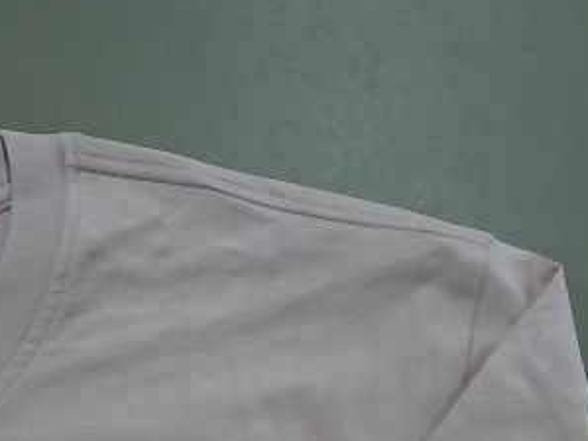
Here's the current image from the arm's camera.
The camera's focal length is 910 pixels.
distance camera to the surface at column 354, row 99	30 cm
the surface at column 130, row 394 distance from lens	25 cm
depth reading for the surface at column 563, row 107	30 cm
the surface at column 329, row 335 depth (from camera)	26 cm
